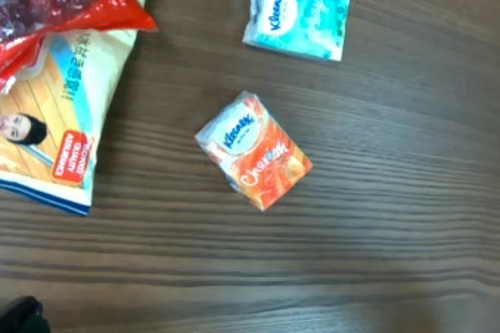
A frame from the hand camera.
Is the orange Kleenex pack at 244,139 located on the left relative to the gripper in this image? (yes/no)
yes
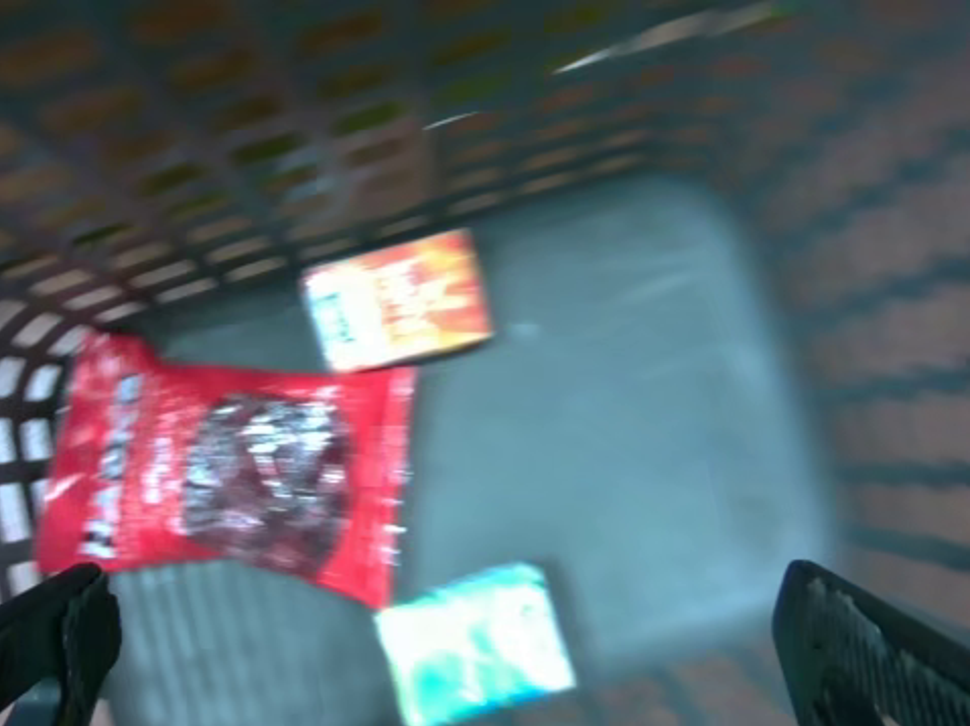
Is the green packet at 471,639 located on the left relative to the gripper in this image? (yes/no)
no
